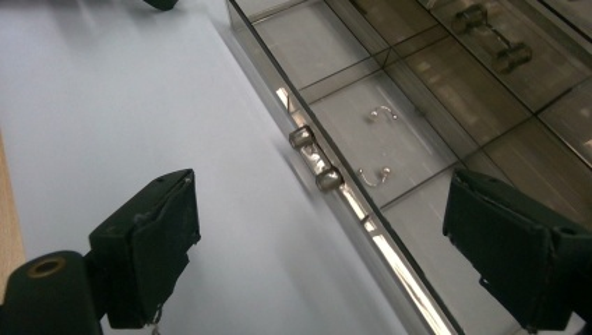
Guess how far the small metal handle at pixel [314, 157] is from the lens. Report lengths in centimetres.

15.2 centimetres

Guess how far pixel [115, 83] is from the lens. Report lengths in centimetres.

17.7 centimetres

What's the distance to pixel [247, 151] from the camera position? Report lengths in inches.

6.4 inches

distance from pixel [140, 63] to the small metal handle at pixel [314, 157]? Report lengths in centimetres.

12.3 centimetres

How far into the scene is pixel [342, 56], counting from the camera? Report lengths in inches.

7.4 inches

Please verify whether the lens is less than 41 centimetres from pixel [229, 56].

yes

